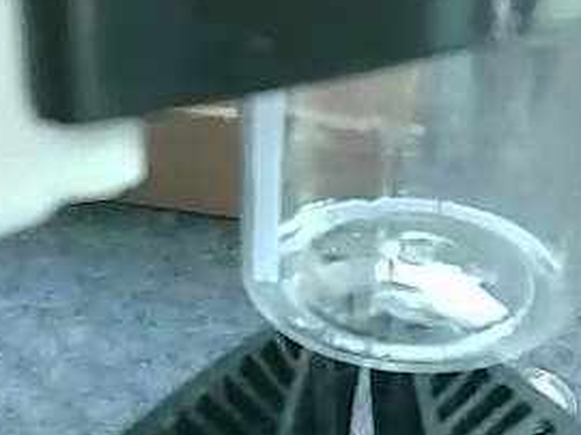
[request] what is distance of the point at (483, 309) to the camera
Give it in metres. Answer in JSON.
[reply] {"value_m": 0.112}
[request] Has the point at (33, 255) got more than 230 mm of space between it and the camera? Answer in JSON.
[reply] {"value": true}
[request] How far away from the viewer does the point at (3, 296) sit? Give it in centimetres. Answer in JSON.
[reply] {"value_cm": 29.0}
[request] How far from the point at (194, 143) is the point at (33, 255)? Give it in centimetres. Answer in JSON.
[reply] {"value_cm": 5.9}
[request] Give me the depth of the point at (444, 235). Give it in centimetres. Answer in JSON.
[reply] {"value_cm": 11.1}
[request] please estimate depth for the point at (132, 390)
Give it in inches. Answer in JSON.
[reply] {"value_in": 10.3}
